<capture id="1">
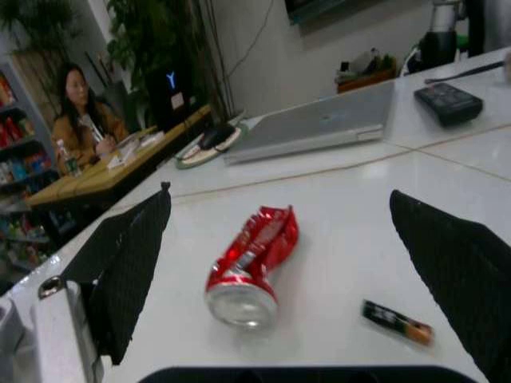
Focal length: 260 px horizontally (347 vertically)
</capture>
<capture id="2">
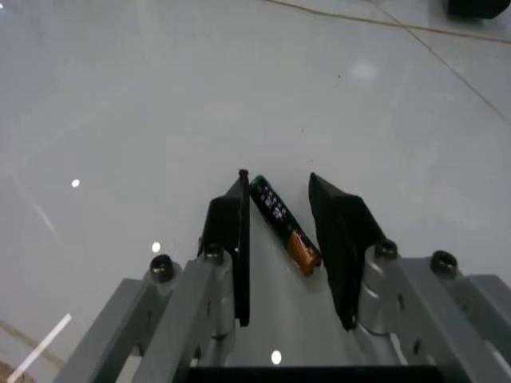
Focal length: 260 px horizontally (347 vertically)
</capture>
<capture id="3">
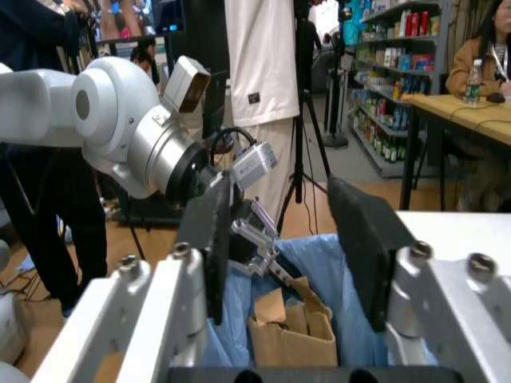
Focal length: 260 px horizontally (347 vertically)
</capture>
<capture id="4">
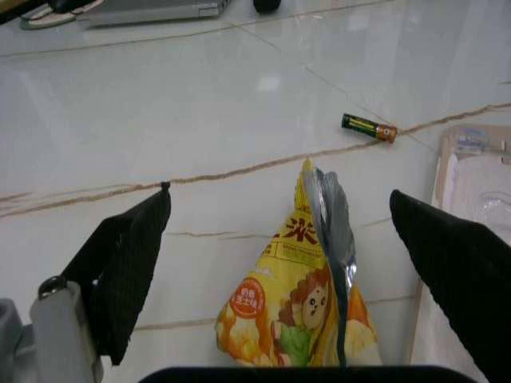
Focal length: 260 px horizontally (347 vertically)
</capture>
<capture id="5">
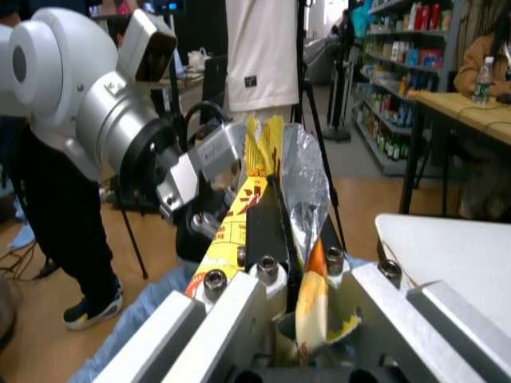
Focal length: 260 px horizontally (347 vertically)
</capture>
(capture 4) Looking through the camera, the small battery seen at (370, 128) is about 8 in away.
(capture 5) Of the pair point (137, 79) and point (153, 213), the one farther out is point (153, 213).
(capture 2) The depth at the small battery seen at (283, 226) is 5 in.
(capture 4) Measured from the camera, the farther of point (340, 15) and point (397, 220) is point (340, 15).
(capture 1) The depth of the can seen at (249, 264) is 8 in.
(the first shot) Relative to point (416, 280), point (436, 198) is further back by 2 in.
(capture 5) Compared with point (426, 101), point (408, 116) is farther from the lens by 38 in.
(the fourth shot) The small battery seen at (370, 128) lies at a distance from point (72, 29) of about 25 in.
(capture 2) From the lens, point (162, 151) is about 6 in away.
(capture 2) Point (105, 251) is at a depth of 5 in.
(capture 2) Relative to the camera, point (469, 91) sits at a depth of 7 in.
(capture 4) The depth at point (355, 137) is 9 in.
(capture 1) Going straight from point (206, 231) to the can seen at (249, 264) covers 7 in.
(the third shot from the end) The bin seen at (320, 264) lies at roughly 12 in from the camera.
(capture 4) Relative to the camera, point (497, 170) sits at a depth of 7 in.
